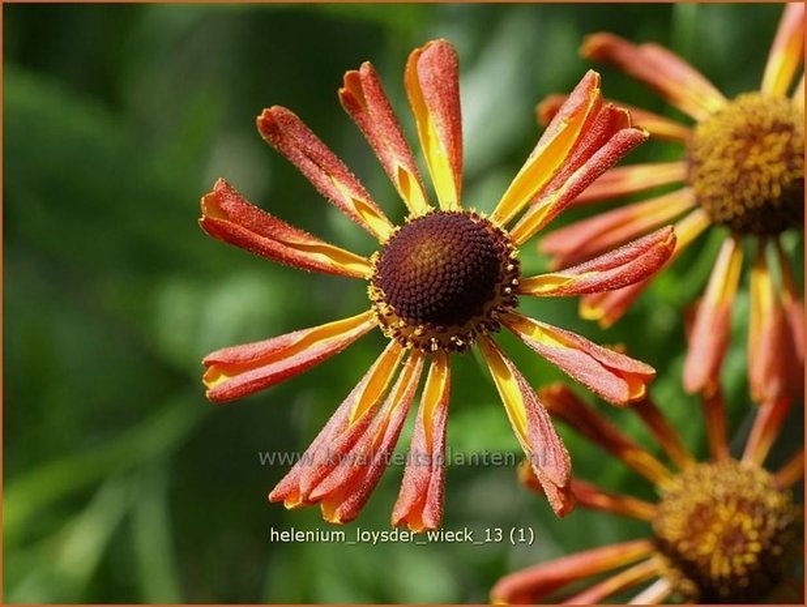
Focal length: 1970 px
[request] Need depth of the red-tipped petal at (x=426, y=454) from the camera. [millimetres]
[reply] about 225 mm
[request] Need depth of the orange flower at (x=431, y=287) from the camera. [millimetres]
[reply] about 231 mm
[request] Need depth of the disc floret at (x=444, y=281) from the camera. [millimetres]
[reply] about 231 mm
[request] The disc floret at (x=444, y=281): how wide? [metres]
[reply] about 0.018 m
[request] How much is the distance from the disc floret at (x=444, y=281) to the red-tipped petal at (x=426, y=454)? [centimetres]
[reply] about 2.1 cm
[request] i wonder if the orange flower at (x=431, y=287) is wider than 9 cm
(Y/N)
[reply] N
